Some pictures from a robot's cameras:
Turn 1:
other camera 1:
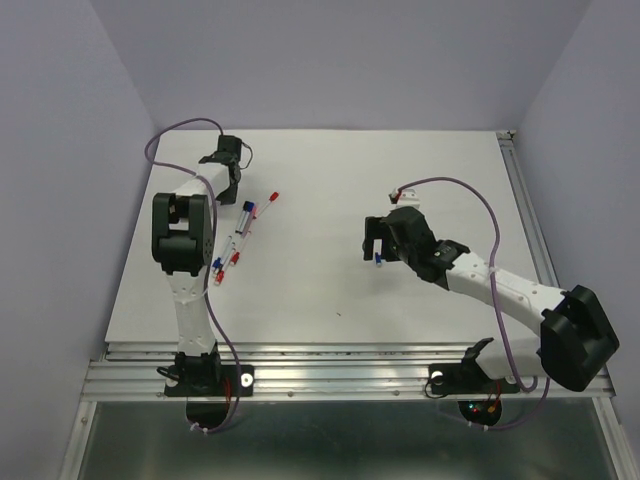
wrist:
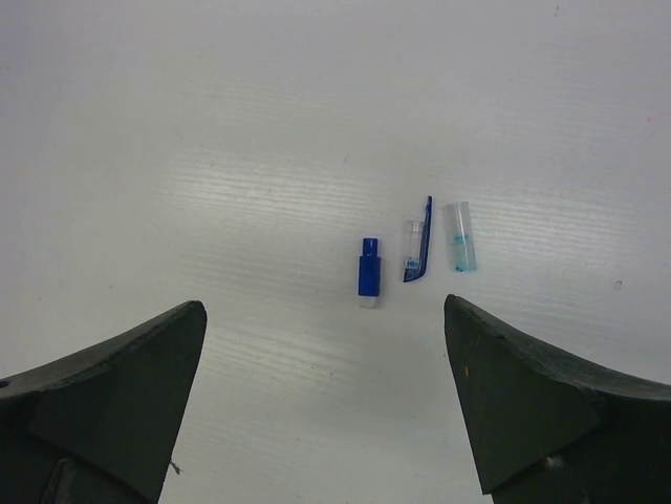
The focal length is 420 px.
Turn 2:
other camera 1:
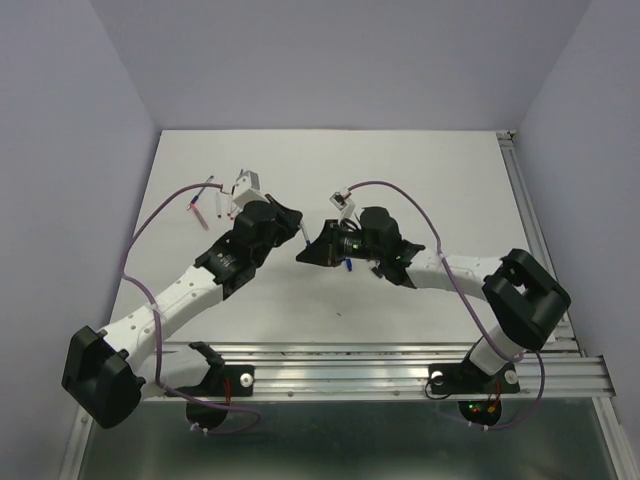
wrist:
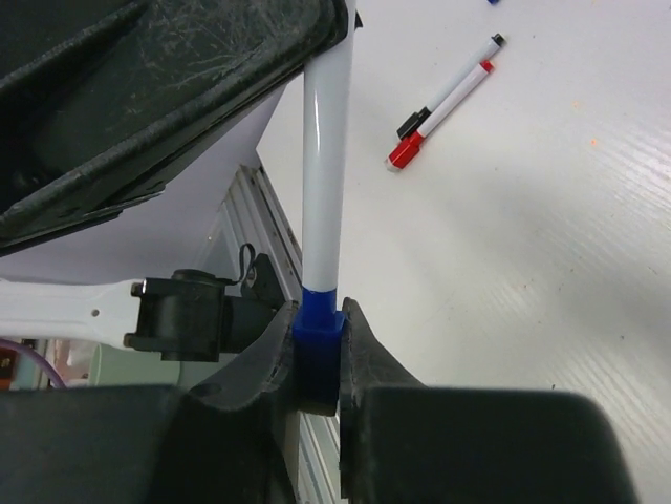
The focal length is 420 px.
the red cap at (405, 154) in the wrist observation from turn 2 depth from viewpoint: 34.3 centimeters
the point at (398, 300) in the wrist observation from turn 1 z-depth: 24.3 centimeters
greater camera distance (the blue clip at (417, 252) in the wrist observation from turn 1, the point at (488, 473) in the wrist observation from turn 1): the blue clip at (417, 252) in the wrist observation from turn 1
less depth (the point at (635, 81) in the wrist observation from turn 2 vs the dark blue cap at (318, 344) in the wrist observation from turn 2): the dark blue cap at (318, 344) in the wrist observation from turn 2
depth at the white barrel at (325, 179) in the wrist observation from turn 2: 9.8 centimeters
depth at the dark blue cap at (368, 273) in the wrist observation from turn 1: 23.5 centimeters
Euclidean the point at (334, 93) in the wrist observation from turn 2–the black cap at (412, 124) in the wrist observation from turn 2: 26.6 centimeters
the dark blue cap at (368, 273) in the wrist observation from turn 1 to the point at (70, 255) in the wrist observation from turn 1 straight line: 20.7 centimeters
